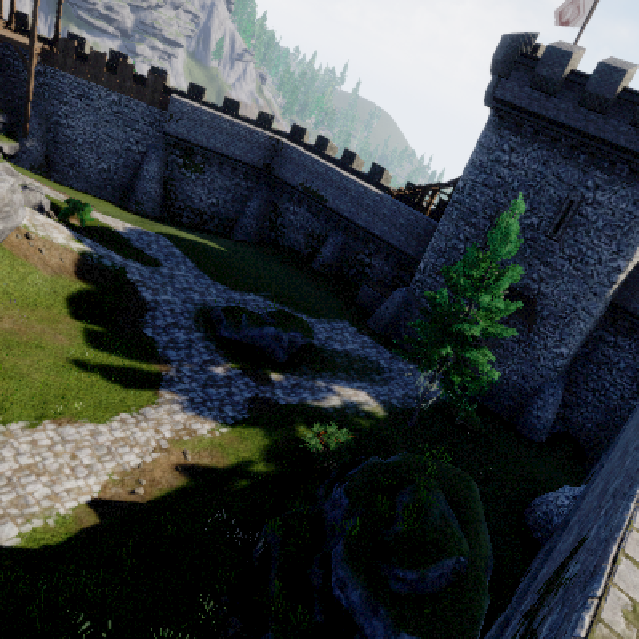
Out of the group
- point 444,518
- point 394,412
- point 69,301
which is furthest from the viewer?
point 394,412

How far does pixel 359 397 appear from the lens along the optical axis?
939 inches

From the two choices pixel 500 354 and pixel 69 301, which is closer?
pixel 69 301

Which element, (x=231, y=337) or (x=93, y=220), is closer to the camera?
(x=231, y=337)

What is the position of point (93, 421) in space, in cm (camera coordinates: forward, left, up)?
(1687, 730, -339)

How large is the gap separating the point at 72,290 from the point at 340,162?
25.8 meters

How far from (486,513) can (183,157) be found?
34.3 m

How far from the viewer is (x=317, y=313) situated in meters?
30.8

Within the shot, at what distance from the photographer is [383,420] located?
22839mm

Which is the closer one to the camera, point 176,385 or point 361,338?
point 176,385

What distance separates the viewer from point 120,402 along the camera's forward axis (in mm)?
18187

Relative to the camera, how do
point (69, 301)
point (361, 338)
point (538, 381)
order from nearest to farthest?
point (69, 301) < point (538, 381) < point (361, 338)

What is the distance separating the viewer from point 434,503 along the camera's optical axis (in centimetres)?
1400

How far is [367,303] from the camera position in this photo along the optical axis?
34.6 meters

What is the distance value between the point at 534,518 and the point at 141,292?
19.8 meters

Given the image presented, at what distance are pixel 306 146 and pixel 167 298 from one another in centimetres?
2419

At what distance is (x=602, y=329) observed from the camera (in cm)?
2706

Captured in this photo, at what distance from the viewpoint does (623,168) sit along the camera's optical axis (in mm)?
23444

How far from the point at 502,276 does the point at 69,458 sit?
53.9ft

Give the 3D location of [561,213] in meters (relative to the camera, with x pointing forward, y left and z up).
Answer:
(25.19, -11.99, 5.15)

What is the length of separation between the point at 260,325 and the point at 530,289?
1421 centimetres

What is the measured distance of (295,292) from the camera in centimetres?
3245

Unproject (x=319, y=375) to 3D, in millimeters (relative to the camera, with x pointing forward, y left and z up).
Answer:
(24438, -52, -2750)
